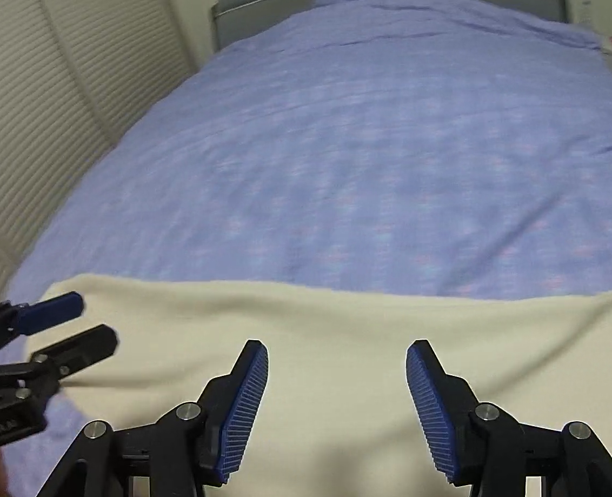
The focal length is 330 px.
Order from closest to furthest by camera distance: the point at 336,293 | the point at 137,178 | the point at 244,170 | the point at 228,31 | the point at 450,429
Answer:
the point at 450,429
the point at 336,293
the point at 244,170
the point at 137,178
the point at 228,31

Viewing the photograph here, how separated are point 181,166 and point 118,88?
1.32m

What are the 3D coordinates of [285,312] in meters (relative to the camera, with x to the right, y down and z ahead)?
(-0.020, 0.063, 0.324)

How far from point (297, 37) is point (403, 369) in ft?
3.87

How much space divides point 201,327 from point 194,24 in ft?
7.01

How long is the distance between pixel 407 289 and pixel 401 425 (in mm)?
132

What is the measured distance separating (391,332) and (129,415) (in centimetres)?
29.1

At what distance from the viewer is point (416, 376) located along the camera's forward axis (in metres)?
0.10

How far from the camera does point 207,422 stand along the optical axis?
0.07 m

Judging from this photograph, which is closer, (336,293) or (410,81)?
(336,293)

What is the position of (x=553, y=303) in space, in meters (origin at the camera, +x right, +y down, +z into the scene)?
(0.230, 0.051, 0.245)

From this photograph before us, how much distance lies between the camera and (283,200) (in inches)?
17.73

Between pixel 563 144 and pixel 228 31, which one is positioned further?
pixel 228 31

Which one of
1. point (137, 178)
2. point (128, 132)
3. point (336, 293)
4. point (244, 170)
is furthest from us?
point (128, 132)

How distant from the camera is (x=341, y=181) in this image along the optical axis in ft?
1.45

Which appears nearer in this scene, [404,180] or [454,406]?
[454,406]

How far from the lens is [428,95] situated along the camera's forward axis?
534 millimetres

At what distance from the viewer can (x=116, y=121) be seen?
1.47 meters

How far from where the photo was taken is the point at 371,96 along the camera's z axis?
0.58 m

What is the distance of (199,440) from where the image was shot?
0.07m

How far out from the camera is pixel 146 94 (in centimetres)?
162.3

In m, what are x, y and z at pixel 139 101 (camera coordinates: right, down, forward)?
(-0.960, -0.824, 1.584)

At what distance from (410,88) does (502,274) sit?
440 mm
